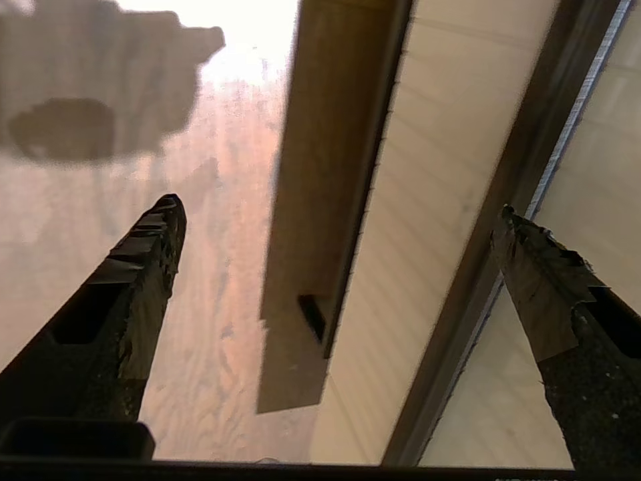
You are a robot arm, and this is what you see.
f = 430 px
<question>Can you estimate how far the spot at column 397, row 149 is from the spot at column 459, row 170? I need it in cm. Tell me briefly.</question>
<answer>They're about 7.5 centimetres apart.</answer>
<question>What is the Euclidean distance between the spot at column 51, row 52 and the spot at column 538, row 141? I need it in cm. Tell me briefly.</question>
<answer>The distance is about 35.3 centimetres.</answer>
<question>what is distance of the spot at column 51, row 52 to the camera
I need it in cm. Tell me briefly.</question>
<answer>Its depth is about 32.7 centimetres.</answer>
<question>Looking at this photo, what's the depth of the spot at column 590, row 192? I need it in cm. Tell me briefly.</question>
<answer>17.2 centimetres from the camera.</answer>
